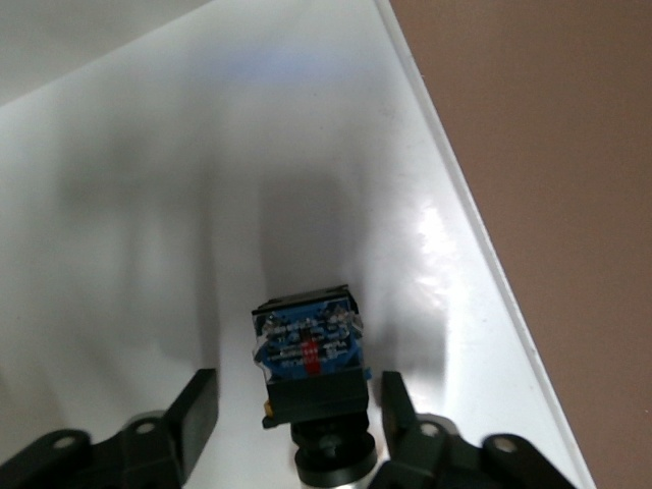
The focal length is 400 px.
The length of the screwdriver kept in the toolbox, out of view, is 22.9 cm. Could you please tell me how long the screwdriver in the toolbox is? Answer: 22.9 cm
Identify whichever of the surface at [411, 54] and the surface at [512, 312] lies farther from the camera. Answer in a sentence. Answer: Comparing the surface at [411, 54] with the surface at [512, 312], the object at greater depth is the surface at [411, 54].
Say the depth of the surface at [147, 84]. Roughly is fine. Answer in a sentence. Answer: The surface at [147, 84] sits 16 centimetres from the camera.
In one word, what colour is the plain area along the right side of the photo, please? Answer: Brown
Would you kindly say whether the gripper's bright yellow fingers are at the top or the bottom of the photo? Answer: At the bottom, but they're black
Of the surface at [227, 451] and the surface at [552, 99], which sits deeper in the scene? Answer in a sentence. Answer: Of the two, the surface at [227, 451] and the surface at [552, 99], the farther is the surface at [552, 99].
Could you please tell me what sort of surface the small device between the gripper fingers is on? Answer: A shiny white surface
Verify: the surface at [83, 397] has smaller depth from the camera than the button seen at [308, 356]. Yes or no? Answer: No.
